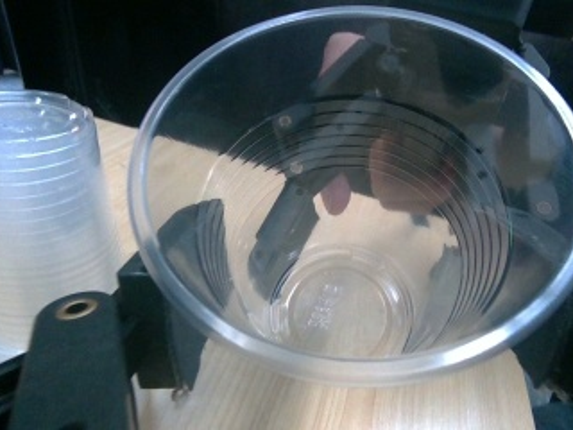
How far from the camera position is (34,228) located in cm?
14.8

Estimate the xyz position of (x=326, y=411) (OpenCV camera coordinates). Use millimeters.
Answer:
(27, 132, 260)

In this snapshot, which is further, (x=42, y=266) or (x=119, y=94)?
(x=119, y=94)

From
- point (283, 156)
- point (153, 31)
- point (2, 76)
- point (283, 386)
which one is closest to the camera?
point (283, 156)

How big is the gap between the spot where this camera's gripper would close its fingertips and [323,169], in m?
0.042

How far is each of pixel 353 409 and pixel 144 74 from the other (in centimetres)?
148.1

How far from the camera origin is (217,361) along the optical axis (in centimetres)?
28.2

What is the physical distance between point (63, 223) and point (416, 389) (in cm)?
25.4

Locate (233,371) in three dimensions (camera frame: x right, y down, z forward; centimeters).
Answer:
(-3.7, 11.0, 27.7)

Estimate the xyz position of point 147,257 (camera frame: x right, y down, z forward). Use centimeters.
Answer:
(-2.6, 0.8, 7.4)

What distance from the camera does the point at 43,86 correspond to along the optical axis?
1.300m

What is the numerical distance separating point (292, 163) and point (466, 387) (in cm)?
24.9

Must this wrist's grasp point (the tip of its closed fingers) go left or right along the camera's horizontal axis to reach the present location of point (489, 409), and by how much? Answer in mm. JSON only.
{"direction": "right", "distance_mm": 132}

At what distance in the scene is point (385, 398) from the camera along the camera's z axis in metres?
0.272

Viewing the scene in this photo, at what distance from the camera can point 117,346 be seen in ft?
0.204

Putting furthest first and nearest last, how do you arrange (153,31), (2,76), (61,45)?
(2,76) > (153,31) > (61,45)

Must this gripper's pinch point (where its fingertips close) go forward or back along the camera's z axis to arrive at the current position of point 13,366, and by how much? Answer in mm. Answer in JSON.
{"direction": "back", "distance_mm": 47}

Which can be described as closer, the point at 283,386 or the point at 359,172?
the point at 359,172

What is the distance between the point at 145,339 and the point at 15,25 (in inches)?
57.60

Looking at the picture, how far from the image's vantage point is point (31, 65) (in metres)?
1.256

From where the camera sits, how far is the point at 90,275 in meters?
0.172

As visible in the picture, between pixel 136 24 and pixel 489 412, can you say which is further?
pixel 136 24

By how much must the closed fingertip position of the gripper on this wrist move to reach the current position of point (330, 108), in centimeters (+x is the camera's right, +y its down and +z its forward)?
(-0.3, -4.3, 1.7)

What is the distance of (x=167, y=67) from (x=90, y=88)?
0.871 ft

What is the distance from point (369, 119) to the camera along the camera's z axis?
13.1 centimetres

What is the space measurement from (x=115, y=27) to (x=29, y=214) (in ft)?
4.740

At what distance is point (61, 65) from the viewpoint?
1285 millimetres
